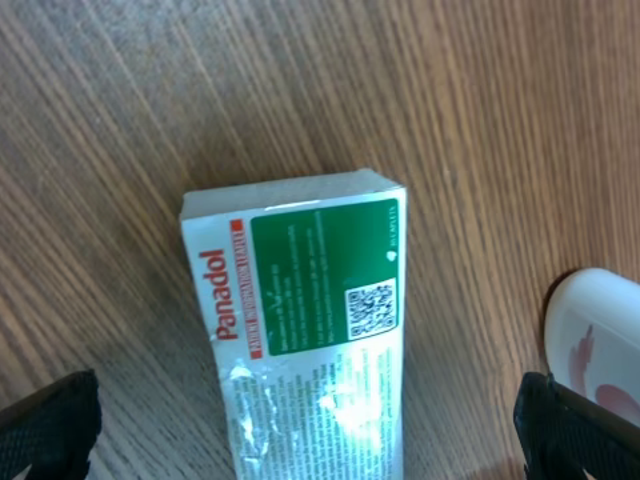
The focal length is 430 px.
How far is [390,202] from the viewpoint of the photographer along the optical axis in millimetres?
100

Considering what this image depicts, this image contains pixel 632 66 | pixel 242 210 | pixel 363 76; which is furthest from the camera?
pixel 632 66

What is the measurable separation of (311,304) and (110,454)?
3.48 inches

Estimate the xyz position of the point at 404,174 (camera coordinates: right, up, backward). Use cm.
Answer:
(2.5, 2.0, -12.9)

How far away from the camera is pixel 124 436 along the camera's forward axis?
0.434ft

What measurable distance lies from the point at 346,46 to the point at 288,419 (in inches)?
3.86

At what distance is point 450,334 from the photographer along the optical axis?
153 millimetres

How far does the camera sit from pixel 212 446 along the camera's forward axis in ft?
0.467

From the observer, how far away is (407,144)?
0.127 meters

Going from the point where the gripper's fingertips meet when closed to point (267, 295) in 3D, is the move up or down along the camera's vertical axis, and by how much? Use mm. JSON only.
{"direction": "up", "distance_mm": 21}

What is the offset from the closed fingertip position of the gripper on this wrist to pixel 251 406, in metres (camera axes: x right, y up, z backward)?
(-0.014, -0.007, -0.011)

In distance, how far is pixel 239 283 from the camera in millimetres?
96

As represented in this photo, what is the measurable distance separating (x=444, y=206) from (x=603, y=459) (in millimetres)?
82

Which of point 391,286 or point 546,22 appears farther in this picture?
point 546,22

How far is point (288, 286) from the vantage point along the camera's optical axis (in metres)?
0.098

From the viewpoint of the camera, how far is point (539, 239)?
0.150m

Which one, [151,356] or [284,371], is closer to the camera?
[284,371]

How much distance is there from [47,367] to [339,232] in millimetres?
92

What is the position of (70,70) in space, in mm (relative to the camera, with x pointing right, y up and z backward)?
(-59, 40, -99)

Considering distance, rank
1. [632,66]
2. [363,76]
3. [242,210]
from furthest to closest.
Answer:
[632,66] → [363,76] → [242,210]

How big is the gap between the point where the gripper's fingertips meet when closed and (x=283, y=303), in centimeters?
2.1

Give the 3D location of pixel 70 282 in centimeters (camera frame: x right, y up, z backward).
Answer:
(-6.7, -1.1, -11.4)

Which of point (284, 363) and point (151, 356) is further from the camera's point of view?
point (151, 356)

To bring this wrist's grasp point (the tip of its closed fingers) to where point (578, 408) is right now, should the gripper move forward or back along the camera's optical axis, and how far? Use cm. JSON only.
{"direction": "back", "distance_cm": 1.9}

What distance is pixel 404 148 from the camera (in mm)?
127

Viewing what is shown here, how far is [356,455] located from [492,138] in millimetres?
102
